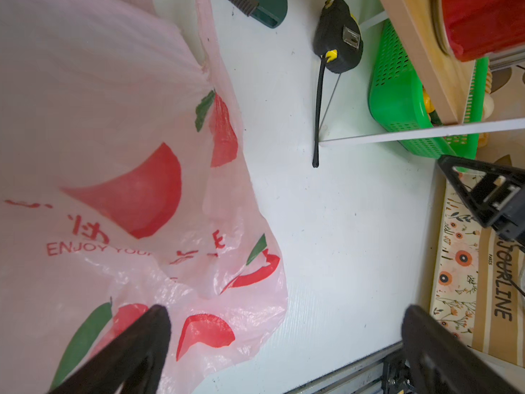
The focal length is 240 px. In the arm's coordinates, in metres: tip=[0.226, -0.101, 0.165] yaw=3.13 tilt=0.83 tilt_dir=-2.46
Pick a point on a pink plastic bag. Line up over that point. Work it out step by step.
Pink plastic bag: at (64, 87)
Going straight down, the gripper lands at: (218, 277)
Gap right in the image ~ -0.071 m
Gap up in the image ~ 0.116 m
Image right, in the arm's axes = (cos(yaw), sin(yaw)) = (cos(3.13), sin(3.13)) = (-1.000, 0.012)
Image up, in the arm's axes = (-sin(yaw), cos(yaw)) = (-0.012, -1.000)
Move = gap right * image right + gap up * image up = -0.071 * (-1.000, 0.012) + 0.116 * (-0.012, -1.000) = (0.070, -0.117) m
New position = tip + move = (0.226, -0.101) + (0.070, -0.117) = (0.296, -0.218) m
Distance to move = sqrt(0.070**2 + (-0.117)**2) = 0.136 m
Lined up to begin with (within 0.02 m)? 0.136 >= 0.02, so no
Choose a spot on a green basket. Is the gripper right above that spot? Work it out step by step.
Green basket: at (396, 92)
Going straight down, the gripper lands at: (218, 277)
Gap right in the image ~ 0.288 m
Gap up in the image ~ 0.180 m
Image right, in the arm's axes = (cos(yaw), sin(yaw)) = (cos(3.13), sin(3.13)) = (-1.000, 0.012)
Image up, in the arm's axes = (-sin(yaw), cos(yaw)) = (-0.012, -1.000)
Move = gap right * image right + gap up * image up = 0.288 * (-1.000, 0.012) + 0.180 * (-0.012, -1.000) = (-0.290, -0.177) m
New position = tip + move = (0.226, -0.101) + (-0.290, -0.177) = (-0.064, -0.278) m
Distance to move = sqrt((-0.290)**2 + (-0.177)**2) = 0.340 m
Lined up (within 0.02 m)? 0.340 >= 0.02, so no
